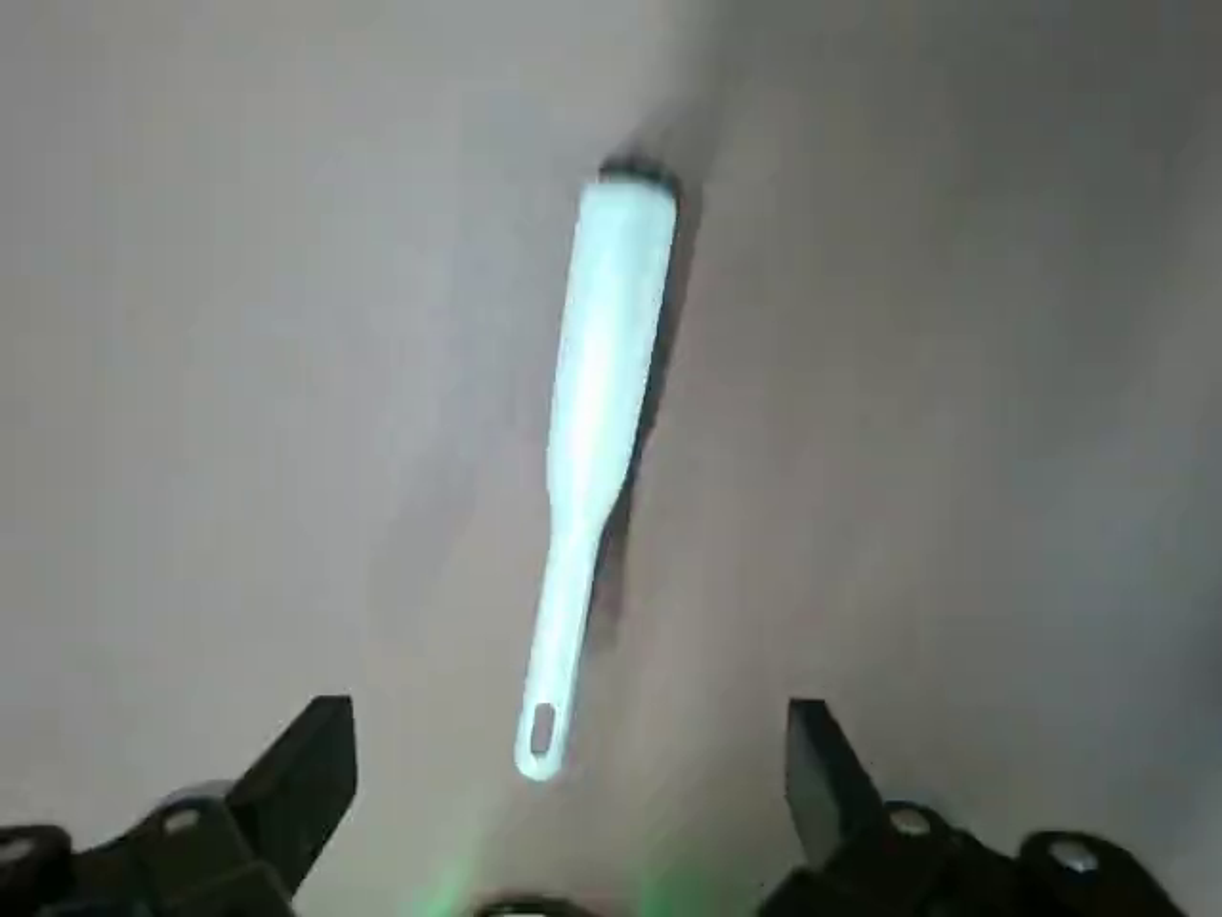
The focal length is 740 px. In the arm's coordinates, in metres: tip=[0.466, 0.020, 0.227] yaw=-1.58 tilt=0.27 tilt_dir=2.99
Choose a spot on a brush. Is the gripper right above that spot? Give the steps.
Brush: at (602, 383)
Going straight down, the gripper lands at: (619, 422)
Error right in the picture: about -0.006 m
Error up in the picture: about 0.018 m
Picture right, in the arm's axes = (cos(yaw), sin(yaw)) = (cos(-1.58), sin(-1.58)) = (-0.009, -1.000)
Picture up, in the arm's axes = (-sin(yaw), cos(yaw)) = (1.000, -0.009)
Move = error right * picture right + error up * picture up = -0.006 * (-0.009, -1.000) + 0.018 * (1.000, -0.009) = (0.018, 0.006) m
Goal = tip + move = (0.466, 0.020) + (0.018, 0.006) = (0.484, 0.026) m
Distance to move = sqrt(0.018^2 + 0.006^2) = 0.019 m
Lined up (within 0.02 m)? 0.019 < 0.02, so yes
